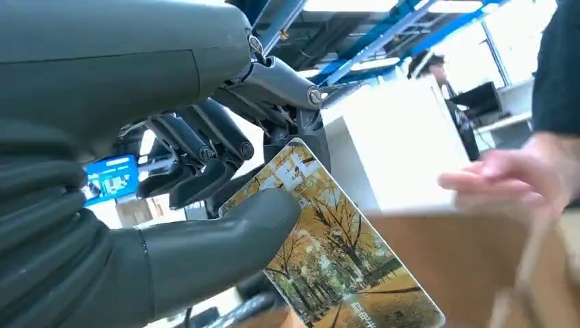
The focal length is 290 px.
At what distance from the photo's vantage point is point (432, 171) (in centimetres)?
41.7

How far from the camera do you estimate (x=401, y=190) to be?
386 millimetres

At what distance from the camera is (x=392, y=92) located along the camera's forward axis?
0.42 m

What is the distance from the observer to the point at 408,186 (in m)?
0.39

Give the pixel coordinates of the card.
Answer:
(329, 253)

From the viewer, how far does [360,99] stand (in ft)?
1.30
